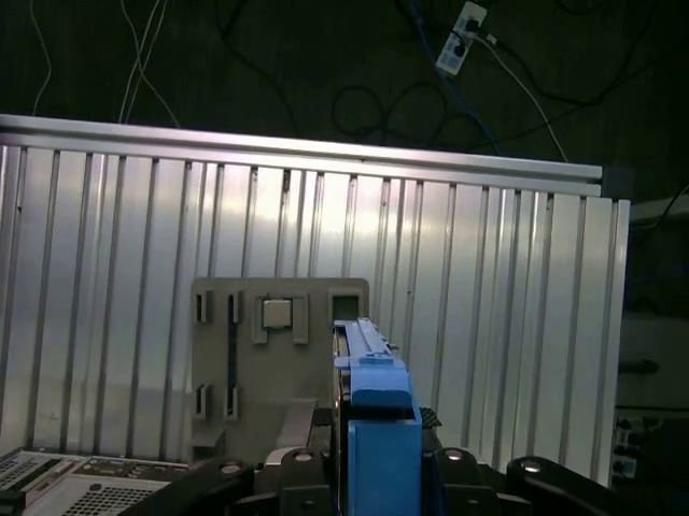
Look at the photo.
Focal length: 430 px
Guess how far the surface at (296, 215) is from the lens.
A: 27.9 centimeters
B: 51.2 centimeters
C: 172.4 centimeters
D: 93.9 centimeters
B: 51.2 centimeters
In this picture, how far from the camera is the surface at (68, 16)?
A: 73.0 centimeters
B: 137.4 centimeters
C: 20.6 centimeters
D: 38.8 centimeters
B: 137.4 centimeters
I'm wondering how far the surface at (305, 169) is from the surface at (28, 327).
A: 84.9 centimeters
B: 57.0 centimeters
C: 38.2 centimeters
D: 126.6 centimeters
C: 38.2 centimeters
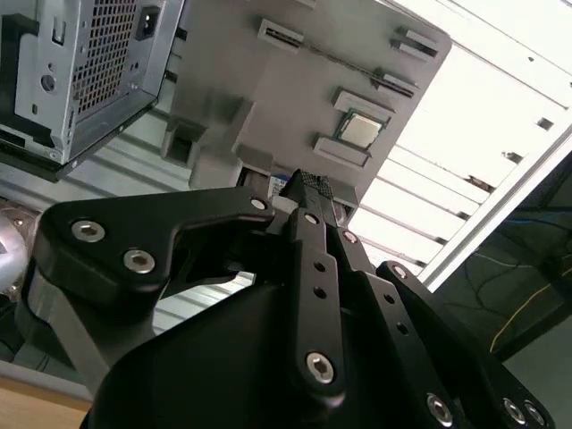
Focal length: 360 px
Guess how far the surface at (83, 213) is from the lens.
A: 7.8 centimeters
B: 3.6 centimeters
A: 7.8 centimeters
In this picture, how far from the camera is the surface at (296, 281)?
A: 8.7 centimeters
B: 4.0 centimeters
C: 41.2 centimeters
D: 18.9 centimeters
A: 8.7 centimeters
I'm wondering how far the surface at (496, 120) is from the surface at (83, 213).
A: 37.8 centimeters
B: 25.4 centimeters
A: 37.8 centimeters
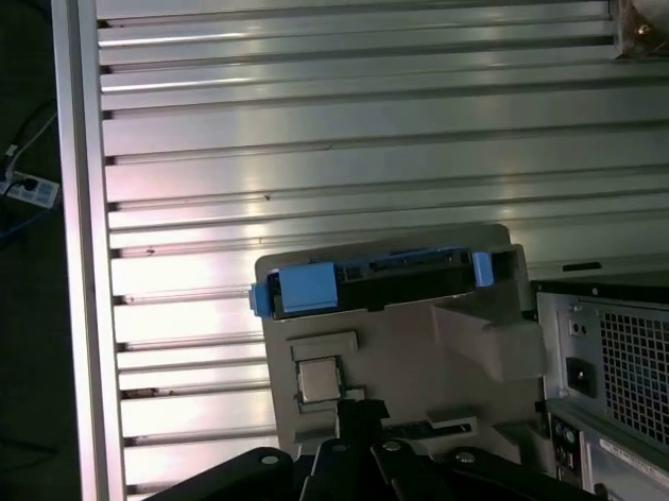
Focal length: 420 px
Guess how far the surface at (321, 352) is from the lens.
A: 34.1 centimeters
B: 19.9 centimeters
A: 34.1 centimeters
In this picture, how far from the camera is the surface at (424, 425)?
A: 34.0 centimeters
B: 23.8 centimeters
A: 34.0 centimeters
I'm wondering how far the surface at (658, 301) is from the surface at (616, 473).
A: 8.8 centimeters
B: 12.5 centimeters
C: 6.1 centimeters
B: 12.5 centimeters
